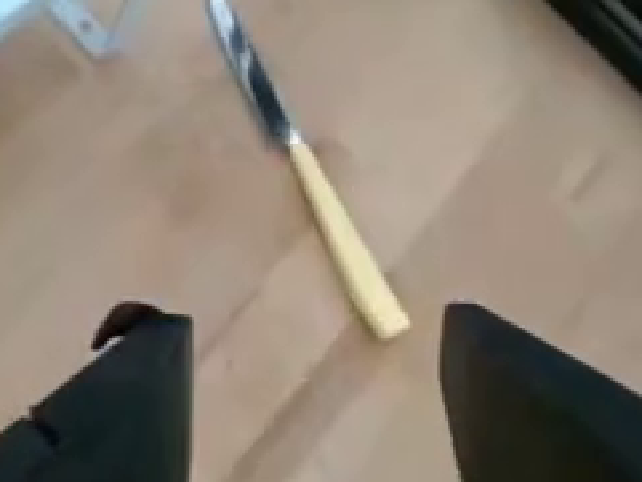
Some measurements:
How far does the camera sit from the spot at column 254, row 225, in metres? That's 0.452 m.
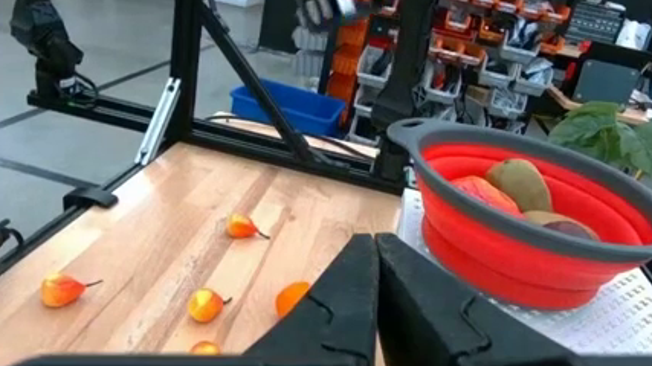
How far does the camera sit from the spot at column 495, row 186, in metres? That's 0.413 m.
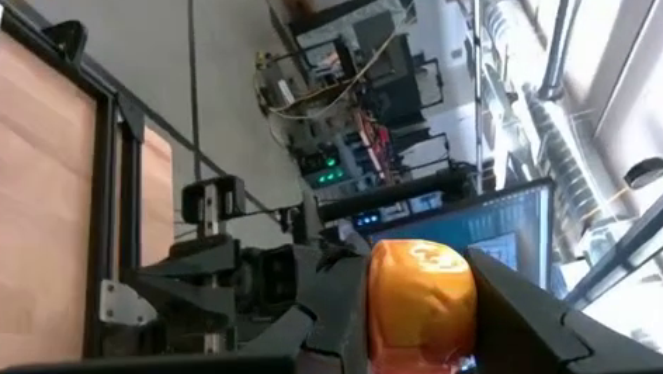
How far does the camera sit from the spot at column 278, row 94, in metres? That's 4.909 m.
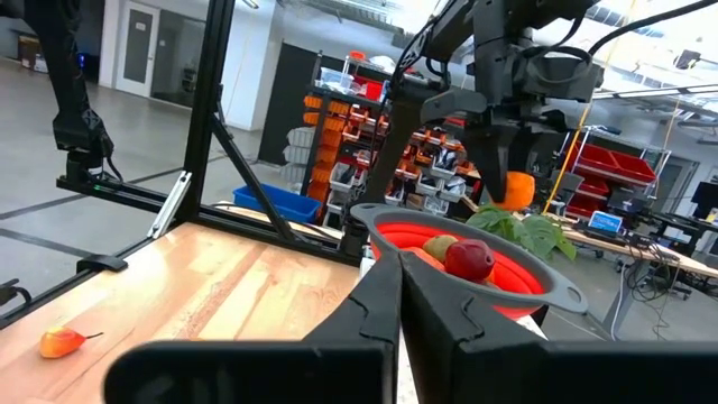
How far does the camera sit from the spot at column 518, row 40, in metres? That's 0.347 m.
